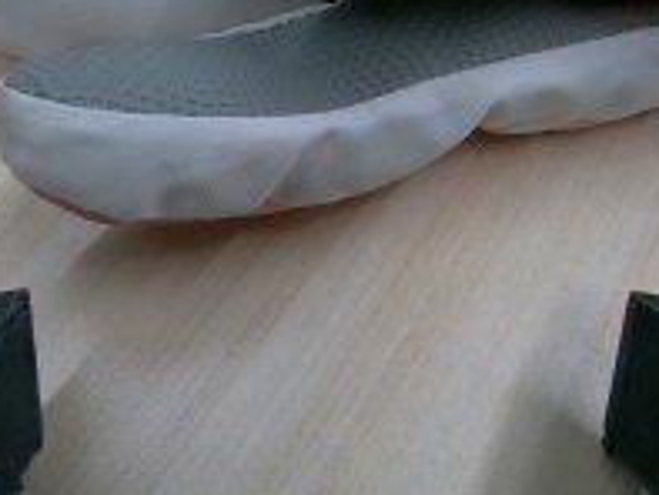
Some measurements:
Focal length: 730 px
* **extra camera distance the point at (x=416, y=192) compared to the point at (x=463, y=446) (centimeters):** 2.2
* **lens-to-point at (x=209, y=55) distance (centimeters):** 9.8
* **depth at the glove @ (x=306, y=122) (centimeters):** 10.1
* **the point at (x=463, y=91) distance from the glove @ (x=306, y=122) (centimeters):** 2.6
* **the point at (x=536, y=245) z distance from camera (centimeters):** 12.1
